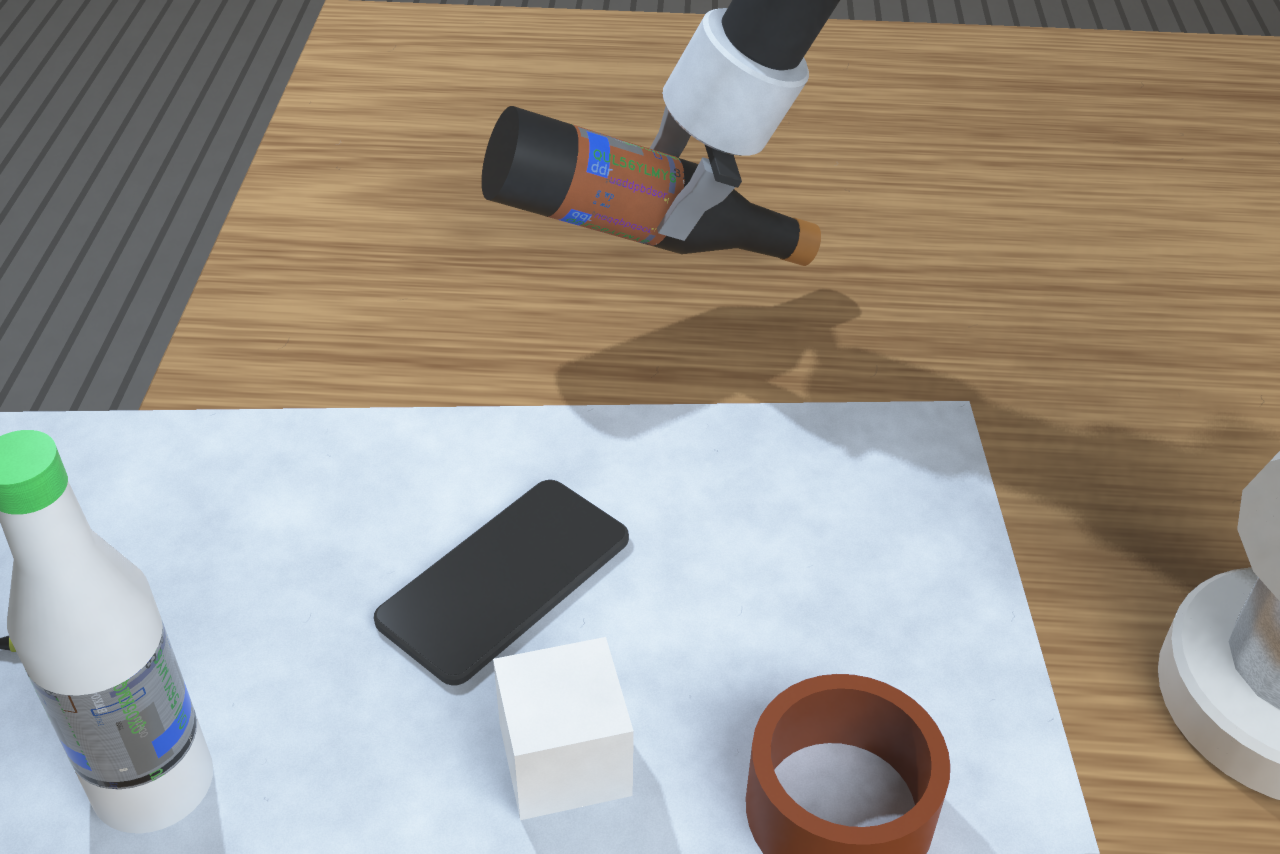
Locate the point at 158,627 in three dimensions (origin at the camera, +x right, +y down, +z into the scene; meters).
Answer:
(-0.214, 0.089, 0.627)

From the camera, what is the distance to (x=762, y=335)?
3.158ft

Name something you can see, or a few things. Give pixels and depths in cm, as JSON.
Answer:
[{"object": "phone", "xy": [500, 581], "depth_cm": 79.3}]

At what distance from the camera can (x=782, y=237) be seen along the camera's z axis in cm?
95.0

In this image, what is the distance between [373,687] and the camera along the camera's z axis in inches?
29.55

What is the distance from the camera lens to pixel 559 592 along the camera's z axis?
78.8cm

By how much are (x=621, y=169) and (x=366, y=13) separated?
51.1 cm

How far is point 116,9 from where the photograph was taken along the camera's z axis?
304.6cm

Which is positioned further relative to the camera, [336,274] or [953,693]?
[336,274]

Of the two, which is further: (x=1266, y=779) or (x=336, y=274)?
(x=336, y=274)

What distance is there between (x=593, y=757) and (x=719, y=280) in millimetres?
431

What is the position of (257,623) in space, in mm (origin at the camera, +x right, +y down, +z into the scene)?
(-212, 109, 780)

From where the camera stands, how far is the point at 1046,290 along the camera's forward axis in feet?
3.286

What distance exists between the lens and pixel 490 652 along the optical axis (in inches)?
29.88

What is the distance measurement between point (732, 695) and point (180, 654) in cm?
29.9

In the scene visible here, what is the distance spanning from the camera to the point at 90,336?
2271 millimetres

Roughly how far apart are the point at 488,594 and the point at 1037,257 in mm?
496

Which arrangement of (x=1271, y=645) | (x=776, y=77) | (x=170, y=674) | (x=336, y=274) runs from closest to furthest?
(x=170, y=674) → (x=1271, y=645) → (x=776, y=77) → (x=336, y=274)
